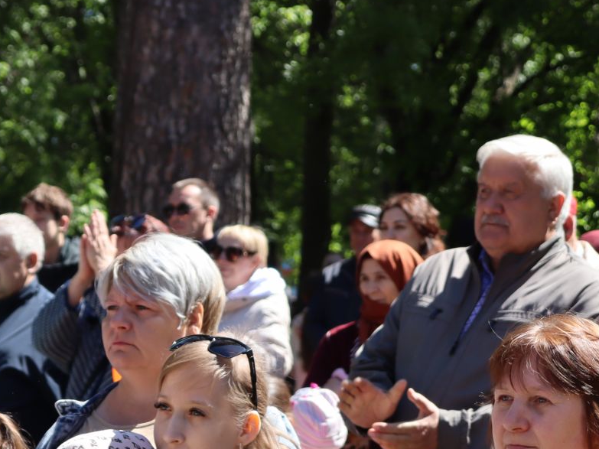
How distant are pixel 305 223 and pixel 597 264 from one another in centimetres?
1256

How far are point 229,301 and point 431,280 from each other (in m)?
1.48

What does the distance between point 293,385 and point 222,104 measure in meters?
1.86

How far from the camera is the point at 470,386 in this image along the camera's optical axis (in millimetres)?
4615

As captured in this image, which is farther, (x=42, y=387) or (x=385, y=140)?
(x=385, y=140)

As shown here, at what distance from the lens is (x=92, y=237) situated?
525cm

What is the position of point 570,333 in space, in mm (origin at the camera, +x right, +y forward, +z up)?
(579, 3212, -235)

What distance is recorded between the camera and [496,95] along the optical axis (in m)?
16.9

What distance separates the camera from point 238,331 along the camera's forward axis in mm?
5522

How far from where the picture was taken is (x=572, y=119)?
16.9 m

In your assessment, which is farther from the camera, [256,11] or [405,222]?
[256,11]

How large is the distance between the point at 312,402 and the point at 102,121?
13.2 m

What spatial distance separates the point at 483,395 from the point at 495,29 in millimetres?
11366

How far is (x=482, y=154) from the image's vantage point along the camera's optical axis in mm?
4912

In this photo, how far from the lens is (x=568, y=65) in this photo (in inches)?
623

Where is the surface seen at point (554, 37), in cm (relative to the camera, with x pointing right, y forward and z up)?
(261, 1546, 192)

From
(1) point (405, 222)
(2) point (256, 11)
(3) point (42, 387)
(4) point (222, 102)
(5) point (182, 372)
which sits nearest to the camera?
(5) point (182, 372)

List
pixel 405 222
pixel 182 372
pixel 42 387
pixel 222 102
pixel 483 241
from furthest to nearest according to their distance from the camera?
pixel 222 102
pixel 405 222
pixel 42 387
pixel 483 241
pixel 182 372

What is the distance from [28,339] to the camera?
5915mm

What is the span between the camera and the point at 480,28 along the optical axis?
16447 millimetres

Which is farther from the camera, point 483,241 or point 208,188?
point 208,188

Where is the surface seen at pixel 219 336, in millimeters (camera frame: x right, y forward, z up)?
(-191, 3539, -271)

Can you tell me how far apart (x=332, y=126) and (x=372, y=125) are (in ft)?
6.16
